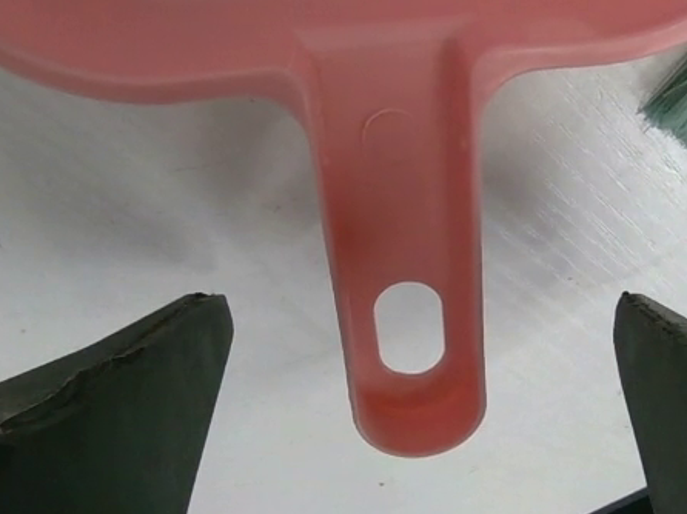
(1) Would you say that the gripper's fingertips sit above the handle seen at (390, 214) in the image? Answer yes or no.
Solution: No
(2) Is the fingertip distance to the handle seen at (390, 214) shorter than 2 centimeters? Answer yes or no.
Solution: No
